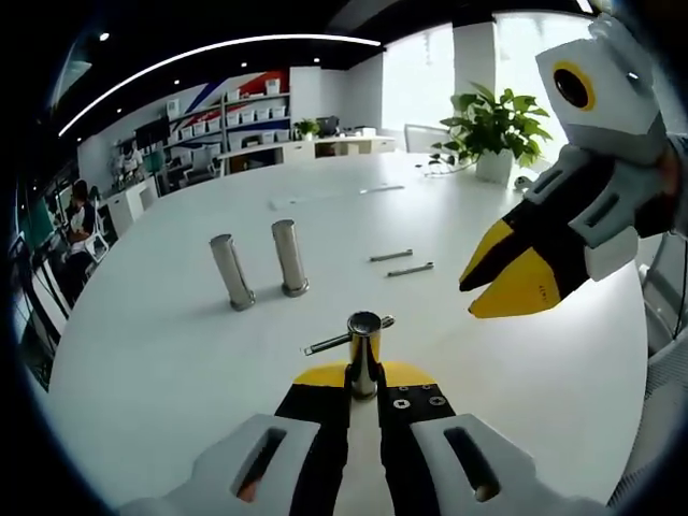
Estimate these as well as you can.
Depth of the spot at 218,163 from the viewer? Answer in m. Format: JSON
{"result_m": 3.503}
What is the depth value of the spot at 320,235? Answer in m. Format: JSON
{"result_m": 0.296}
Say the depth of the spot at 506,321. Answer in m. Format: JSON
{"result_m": 0.167}
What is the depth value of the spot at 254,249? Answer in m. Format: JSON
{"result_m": 0.267}
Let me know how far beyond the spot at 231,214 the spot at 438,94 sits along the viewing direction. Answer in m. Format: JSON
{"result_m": 2.090}
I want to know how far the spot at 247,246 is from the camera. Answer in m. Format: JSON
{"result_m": 0.274}
